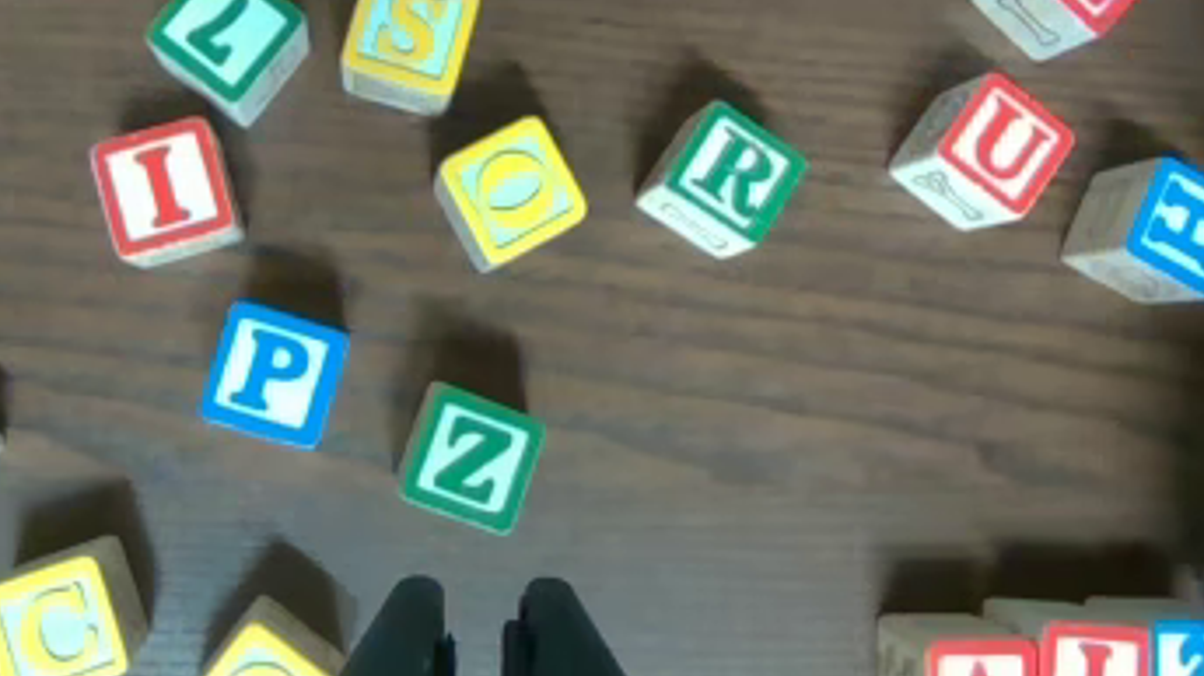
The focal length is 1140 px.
[INFO] the blue block at pixel 278,362 width across: 0.031m.
[INFO] spatial distance the green block at pixel 474,446 to the blue block at pixel 278,362: 0.053m.
[INFO] width across the green block at pixel 474,446: 0.031m.
